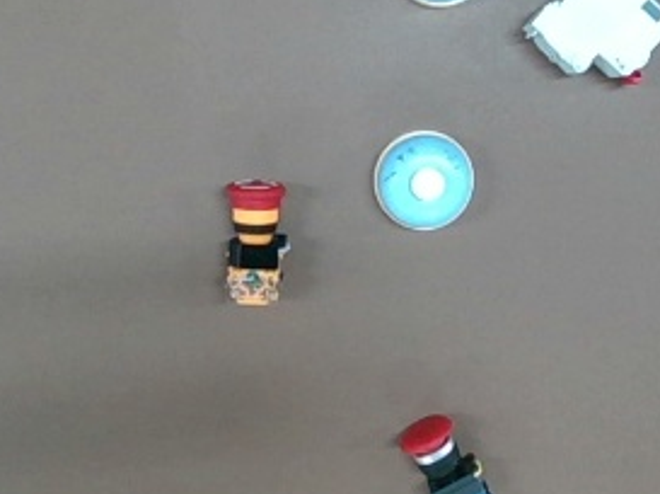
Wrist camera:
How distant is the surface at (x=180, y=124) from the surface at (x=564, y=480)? 13.9 in
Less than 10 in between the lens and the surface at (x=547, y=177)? No
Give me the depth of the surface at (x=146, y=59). 23.9 in
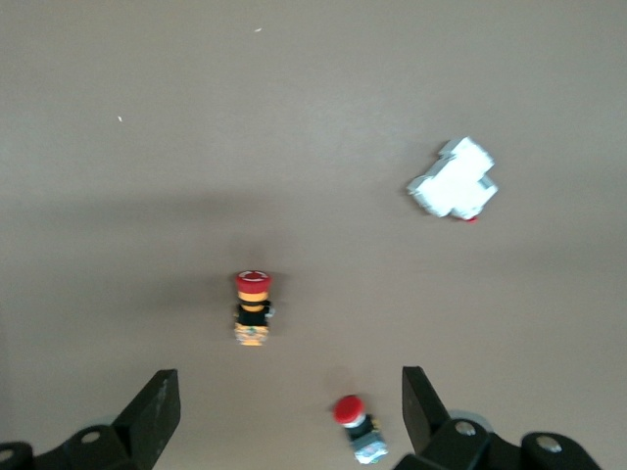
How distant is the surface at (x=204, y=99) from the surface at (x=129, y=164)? 4.1 in
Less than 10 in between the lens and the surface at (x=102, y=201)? No
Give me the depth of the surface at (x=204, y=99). 15.3 in
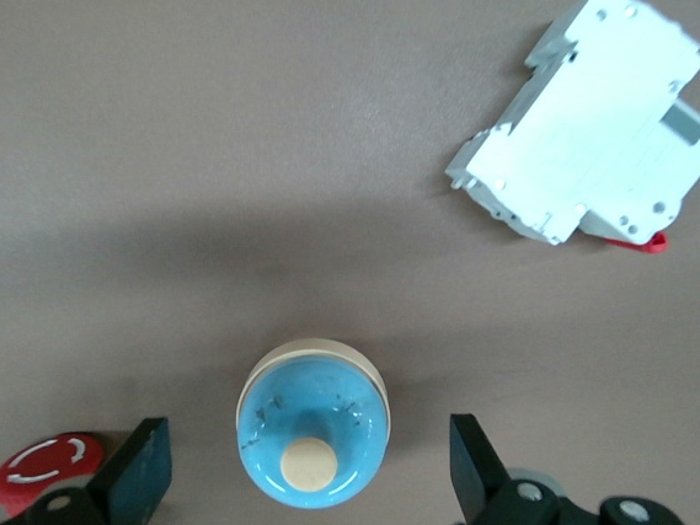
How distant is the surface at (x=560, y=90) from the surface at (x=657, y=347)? 4.8 in
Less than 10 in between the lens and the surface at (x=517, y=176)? Yes
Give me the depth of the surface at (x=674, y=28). 5.9 in
